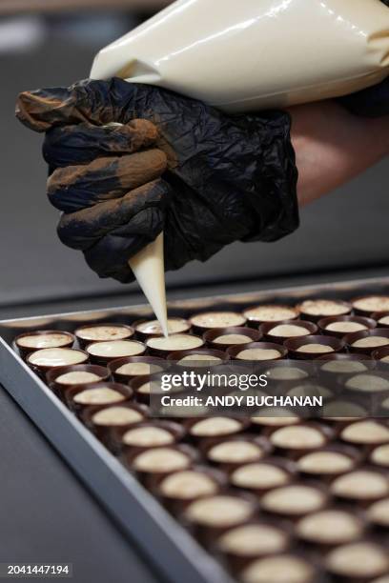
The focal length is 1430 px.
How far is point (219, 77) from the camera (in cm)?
71.1
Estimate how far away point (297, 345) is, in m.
0.775
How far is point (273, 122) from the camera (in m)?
0.748
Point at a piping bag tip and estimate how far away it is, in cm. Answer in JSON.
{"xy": [153, 278], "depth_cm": 73.5}
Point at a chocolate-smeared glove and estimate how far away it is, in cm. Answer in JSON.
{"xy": [135, 162], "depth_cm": 69.8}
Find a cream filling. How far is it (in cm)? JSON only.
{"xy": [253, 540], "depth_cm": 56.5}
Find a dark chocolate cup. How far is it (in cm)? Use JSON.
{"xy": [248, 556], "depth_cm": 54.7}
